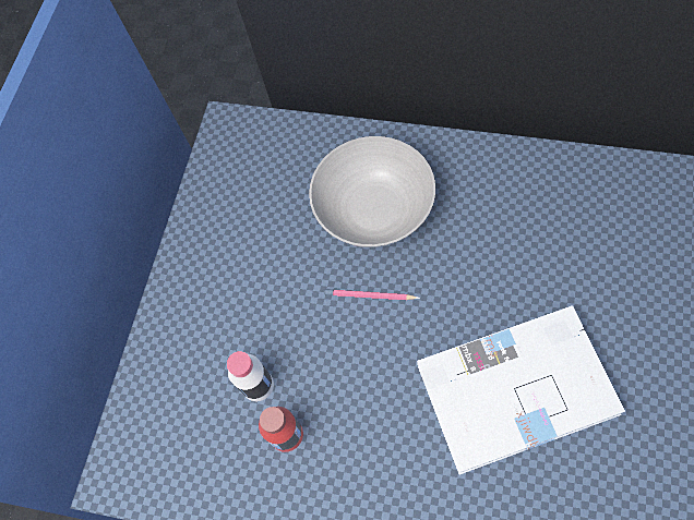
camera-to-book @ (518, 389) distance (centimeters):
94.3
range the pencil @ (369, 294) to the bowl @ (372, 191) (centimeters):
17.1
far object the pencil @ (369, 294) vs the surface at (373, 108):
surface at (373, 108)
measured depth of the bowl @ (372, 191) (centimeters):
111.1
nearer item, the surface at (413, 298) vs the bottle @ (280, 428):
bottle @ (280, 428)
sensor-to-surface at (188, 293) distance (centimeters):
107.8
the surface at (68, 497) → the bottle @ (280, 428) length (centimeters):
45.9
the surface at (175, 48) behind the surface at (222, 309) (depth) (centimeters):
107.9
